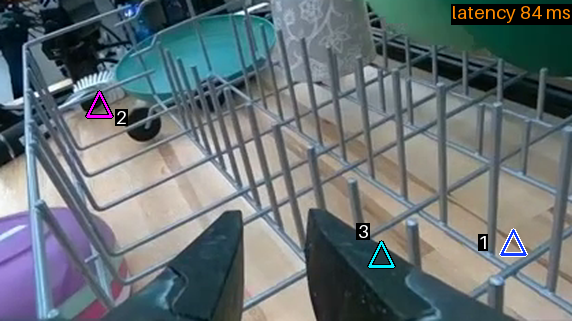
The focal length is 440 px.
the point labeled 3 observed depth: 8 centimeters.
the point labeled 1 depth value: 31 centimeters.
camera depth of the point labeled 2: 66 centimeters.
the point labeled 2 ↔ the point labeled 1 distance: 58 centimeters.
